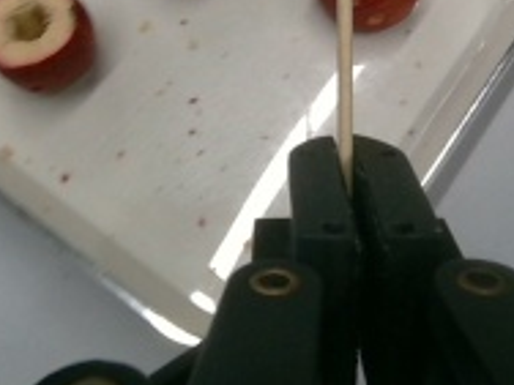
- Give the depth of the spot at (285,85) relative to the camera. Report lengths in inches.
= 6.5
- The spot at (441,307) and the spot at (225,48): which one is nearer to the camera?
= spot at (441,307)
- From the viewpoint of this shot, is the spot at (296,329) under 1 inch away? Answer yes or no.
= No
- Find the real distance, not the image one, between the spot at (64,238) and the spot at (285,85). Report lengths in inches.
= 2.8
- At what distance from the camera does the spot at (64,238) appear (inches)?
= 5.5
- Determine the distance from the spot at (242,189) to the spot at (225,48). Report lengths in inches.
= 1.7
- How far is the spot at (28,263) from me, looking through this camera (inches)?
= 6.1
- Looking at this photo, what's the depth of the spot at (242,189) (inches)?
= 6.1
